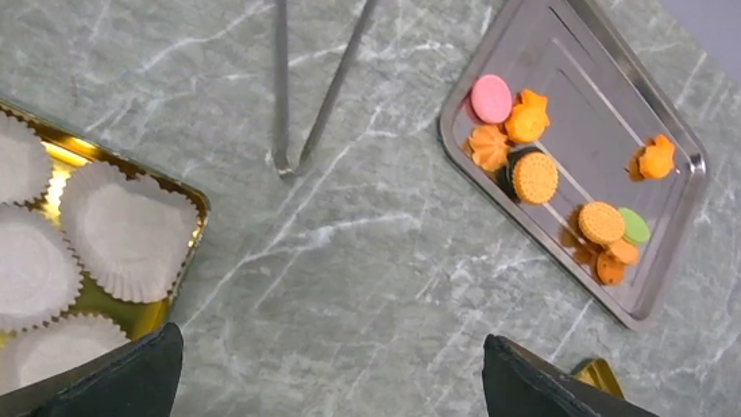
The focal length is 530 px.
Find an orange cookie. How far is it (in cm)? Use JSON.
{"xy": [601, 221], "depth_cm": 53.1}
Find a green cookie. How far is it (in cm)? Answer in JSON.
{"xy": [637, 232], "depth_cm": 55.0}
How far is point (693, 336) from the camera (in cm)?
63.7
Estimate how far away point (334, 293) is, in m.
0.417
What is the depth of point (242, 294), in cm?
38.4
